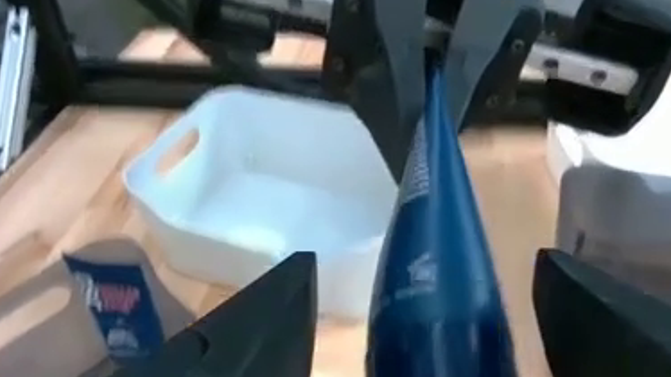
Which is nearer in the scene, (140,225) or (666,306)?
(666,306)

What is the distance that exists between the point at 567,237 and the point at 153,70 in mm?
466

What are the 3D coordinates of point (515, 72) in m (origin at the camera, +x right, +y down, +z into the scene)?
(0.066, -0.042, 0.207)

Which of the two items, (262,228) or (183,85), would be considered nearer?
(262,228)

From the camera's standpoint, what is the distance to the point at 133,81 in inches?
25.32

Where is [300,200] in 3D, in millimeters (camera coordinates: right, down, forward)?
(-28, 9, 497)

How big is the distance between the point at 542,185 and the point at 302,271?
0.443 metres

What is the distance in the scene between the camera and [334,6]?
0.658 feet

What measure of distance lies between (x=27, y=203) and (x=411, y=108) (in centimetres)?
44.8

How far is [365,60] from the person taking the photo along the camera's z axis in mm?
209

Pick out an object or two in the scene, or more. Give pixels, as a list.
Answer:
- slim dark blue tube [429, 295]

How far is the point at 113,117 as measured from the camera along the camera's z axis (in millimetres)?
619

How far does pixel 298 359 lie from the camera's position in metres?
0.091

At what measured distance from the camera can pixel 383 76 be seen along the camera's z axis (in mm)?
201

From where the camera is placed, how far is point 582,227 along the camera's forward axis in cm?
41.0

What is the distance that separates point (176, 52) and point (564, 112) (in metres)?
0.559

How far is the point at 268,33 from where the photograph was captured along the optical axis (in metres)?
0.237

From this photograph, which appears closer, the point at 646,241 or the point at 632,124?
the point at 632,124
